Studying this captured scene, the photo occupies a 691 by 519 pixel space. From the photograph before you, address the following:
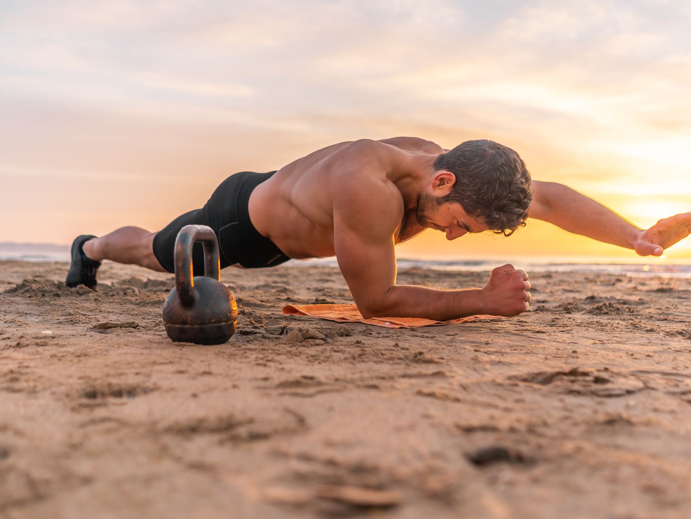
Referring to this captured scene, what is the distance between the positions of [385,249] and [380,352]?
0.70m

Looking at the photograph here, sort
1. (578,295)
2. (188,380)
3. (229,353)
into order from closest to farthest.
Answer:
(188,380) → (229,353) → (578,295)

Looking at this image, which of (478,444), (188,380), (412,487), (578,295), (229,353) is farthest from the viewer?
(578,295)

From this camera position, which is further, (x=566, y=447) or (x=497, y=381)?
(x=497, y=381)

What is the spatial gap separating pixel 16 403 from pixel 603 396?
177cm

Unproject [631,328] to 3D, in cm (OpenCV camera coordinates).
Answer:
(172, 41, 316)

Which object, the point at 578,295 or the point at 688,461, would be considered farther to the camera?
the point at 578,295

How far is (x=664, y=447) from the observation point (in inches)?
51.0

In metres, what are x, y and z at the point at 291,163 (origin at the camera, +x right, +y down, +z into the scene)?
(-0.37, -0.65, 3.57)

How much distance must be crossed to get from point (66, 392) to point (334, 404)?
833mm

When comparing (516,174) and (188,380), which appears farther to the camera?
(516,174)

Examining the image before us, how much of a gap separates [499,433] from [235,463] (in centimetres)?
65

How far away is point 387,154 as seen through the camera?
2943 mm

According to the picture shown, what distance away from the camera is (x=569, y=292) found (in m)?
6.12

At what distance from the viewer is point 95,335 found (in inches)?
105

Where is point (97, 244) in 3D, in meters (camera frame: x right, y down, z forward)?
(-2.07, -0.12, 4.43)

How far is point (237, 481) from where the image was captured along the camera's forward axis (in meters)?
1.06

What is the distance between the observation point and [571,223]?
3.87m

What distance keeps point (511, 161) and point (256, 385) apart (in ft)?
6.67

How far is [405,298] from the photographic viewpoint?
298 cm

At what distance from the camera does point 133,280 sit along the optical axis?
249 inches

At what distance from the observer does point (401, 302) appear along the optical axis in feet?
9.79

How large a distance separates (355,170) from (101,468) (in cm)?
194
